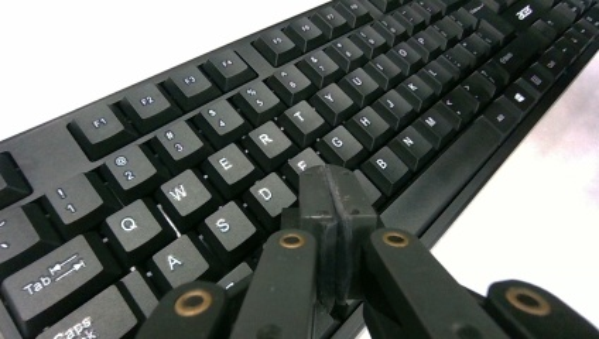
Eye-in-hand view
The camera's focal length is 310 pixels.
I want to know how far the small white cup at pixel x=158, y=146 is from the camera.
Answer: Not visible.
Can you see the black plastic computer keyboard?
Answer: Yes.
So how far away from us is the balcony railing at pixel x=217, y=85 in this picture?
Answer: Not in this picture.
